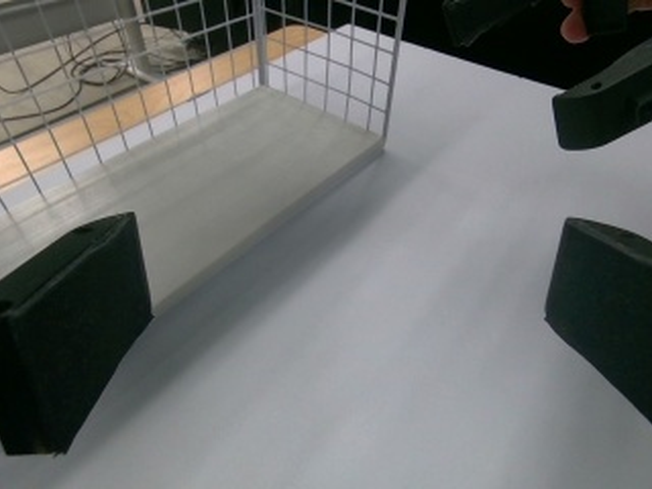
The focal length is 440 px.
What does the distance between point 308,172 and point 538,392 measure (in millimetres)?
222

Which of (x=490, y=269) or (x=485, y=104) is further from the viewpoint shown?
(x=485, y=104)

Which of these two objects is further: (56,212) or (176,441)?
(56,212)

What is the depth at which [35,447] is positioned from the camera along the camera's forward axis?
2.56 inches

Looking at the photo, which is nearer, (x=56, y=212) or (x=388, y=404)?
(x=388, y=404)

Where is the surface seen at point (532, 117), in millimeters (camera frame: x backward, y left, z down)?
(-455, -212, -131)

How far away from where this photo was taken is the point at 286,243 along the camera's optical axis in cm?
32.2

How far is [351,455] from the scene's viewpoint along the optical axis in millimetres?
221

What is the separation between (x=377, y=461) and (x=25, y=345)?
19.6 cm

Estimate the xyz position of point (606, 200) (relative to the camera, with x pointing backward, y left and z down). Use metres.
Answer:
(-0.365, -0.230, -0.036)

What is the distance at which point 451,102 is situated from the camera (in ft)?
1.545

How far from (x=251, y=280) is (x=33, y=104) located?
189.2 centimetres

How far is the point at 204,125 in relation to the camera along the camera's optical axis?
40.2cm

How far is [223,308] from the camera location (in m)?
0.280

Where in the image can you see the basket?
(192,131)

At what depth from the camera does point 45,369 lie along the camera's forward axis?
2.54 inches

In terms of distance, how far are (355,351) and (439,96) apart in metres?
0.329

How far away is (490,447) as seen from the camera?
0.225 metres
